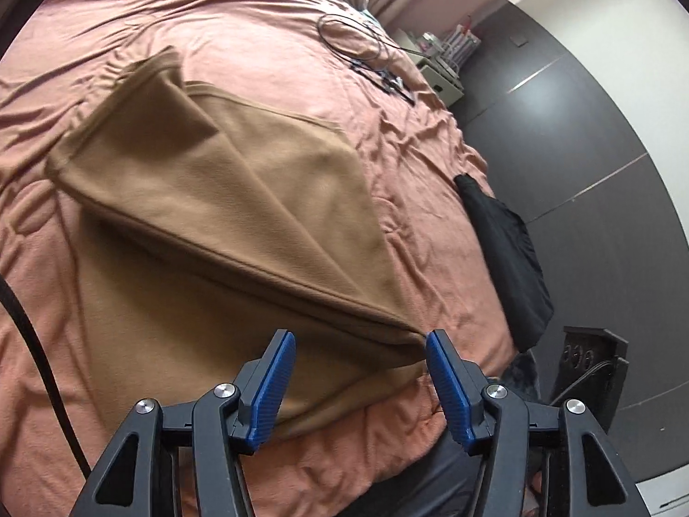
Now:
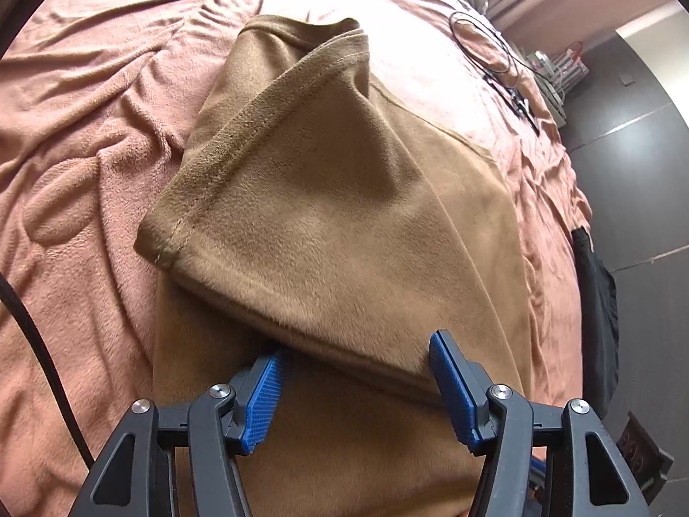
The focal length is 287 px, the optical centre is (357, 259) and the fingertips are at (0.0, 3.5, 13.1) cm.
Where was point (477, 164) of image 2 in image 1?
[320, 134]
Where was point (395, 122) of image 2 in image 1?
[240, 117]
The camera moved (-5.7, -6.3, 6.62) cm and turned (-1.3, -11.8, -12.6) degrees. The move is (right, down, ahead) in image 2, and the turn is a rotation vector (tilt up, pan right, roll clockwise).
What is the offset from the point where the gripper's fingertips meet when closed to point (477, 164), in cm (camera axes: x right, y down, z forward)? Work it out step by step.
Same point in image 1: (320, 134)
Lens distortion: too large to triangulate
Depth ≈ 23.4 cm
Right of the camera ≈ 10.9 cm
Down from the camera ≈ -8.6 cm
From the fingertips = (right, down, depth) - fingertips = (10.9, -8.6, 23.4) - (0.0, 3.5, 13.1) = (10.9, -12.1, 10.3) cm
If I closed now, would that point be between the fingertips? no
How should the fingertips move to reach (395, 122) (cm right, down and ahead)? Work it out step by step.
Same point in image 1: (240, 117)
Lens distortion: too large to triangulate
Depth ≈ 18.6 cm
Right of the camera ≈ 2.6 cm
Down from the camera ≈ -9.7 cm
From the fingertips = (right, down, depth) - fingertips = (2.6, -9.7, 18.6) - (0.0, 3.5, 13.1) = (2.6, -13.2, 5.5) cm
If I closed now, would that point be between the fingertips? no
